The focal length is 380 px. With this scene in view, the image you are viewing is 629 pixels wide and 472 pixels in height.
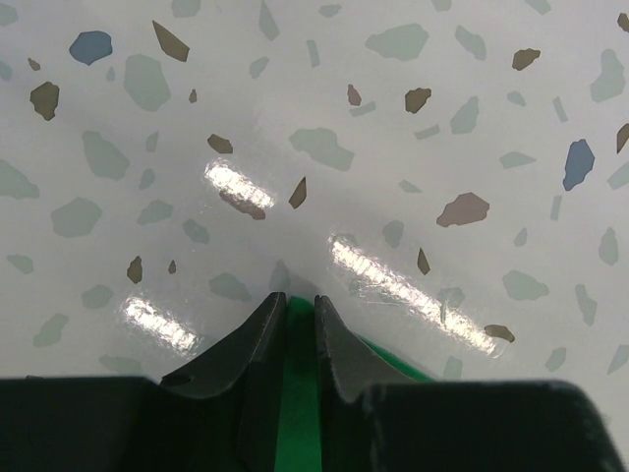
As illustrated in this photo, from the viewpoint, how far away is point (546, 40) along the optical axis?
0.510 ft

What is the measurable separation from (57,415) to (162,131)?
0.442ft

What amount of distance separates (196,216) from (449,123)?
0.354 ft

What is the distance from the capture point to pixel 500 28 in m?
0.154

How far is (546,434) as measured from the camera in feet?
0.101

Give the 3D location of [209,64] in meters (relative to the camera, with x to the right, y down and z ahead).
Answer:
(-0.043, -0.068, 0.147)

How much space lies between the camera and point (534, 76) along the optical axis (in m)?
0.156

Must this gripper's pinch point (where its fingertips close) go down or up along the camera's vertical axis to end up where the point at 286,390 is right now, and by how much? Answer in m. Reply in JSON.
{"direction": "down", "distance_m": 0.037}

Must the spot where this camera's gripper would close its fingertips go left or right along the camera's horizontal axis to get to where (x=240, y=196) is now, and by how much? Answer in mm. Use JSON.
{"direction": "left", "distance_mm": 23}

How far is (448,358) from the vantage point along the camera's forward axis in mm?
159

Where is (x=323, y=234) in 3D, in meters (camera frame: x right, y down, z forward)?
(0.001, -0.002, 0.153)

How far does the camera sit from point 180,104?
0.147 metres

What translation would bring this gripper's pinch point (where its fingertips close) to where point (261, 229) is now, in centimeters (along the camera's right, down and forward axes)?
(-1.5, -2.8, 0.3)

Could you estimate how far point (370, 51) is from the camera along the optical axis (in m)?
0.151

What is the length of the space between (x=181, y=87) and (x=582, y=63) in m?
0.163

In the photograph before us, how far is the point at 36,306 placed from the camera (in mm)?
147

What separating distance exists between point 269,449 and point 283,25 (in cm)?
14.7

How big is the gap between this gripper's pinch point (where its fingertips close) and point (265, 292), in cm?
1.5

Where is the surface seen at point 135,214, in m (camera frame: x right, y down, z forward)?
(-0.072, -0.009, 0.148)

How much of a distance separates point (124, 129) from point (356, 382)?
13.1 centimetres

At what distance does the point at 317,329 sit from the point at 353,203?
63 millimetres

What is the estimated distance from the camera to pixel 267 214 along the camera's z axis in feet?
0.496
